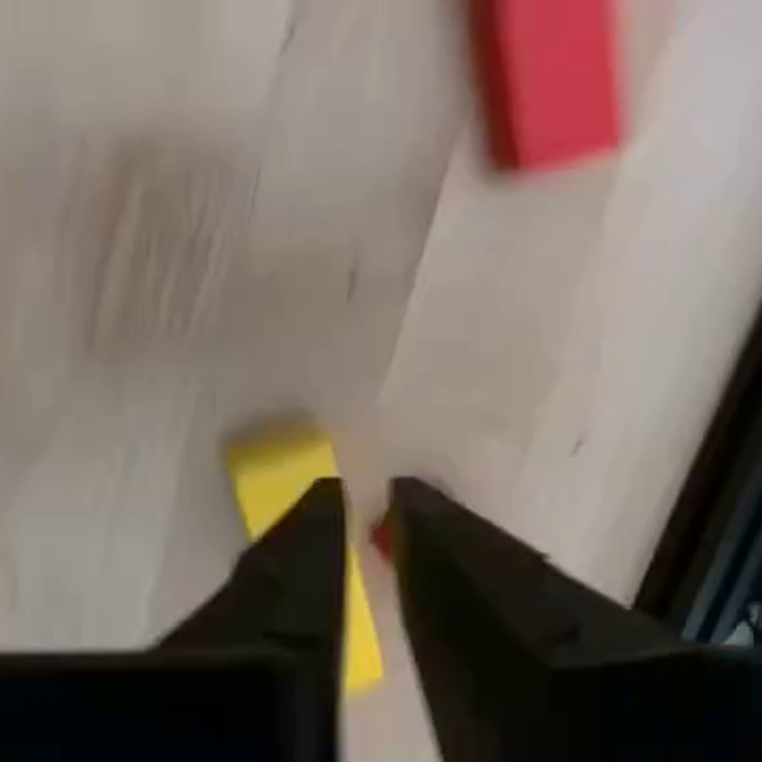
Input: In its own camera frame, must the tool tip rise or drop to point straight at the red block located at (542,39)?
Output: up
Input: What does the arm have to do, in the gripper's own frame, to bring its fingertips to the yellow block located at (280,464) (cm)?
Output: 1.5 centimeters left; 2.1 centimeters down; 5.4 centimeters forward
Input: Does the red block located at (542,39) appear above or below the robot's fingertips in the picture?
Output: above
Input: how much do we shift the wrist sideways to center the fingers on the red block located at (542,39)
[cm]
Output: 4.4 centimeters right
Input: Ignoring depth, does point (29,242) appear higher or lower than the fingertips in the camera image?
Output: higher
